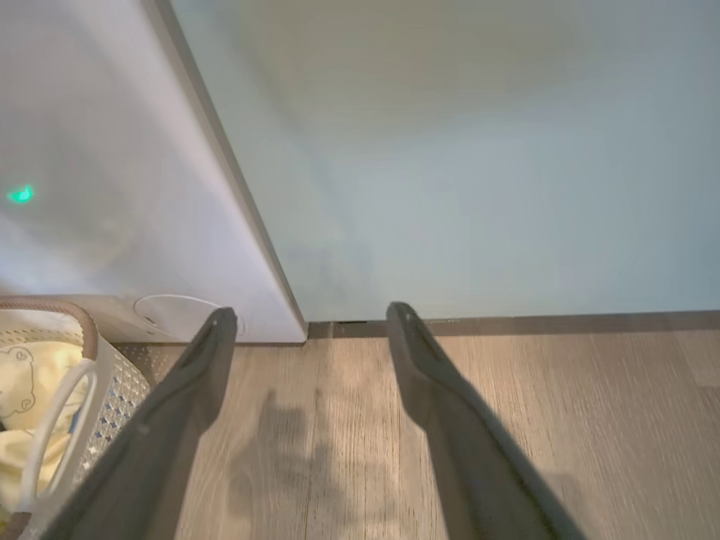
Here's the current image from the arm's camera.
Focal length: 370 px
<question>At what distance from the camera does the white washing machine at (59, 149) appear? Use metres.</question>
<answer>0.18 m</answer>
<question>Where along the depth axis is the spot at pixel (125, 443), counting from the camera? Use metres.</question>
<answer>0.06 m</answer>
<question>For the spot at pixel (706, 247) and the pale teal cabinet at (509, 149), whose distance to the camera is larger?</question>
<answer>the spot at pixel (706, 247)</answer>
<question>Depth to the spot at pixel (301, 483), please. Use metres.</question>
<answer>0.35 m</answer>
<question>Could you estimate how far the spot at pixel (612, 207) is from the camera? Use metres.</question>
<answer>0.23 m</answer>
